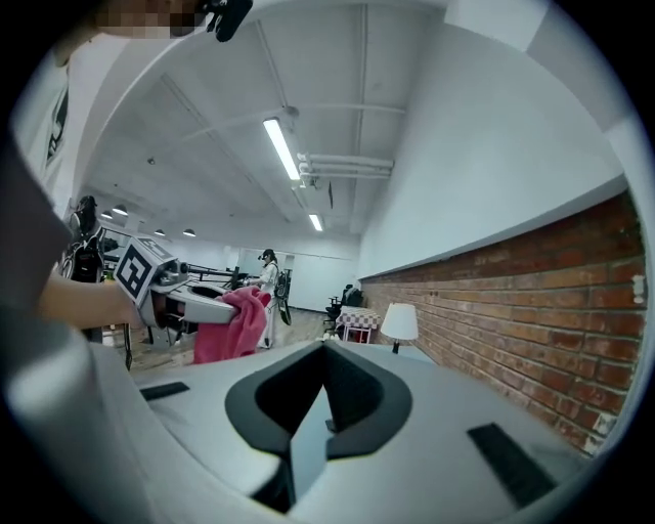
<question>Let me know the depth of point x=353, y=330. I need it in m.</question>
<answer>2.208 m</answer>
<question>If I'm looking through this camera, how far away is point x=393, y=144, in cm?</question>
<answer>168.6 cm</answer>
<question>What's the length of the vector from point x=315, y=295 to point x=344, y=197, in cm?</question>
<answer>333.5 cm</answer>
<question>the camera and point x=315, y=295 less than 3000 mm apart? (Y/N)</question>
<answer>N</answer>
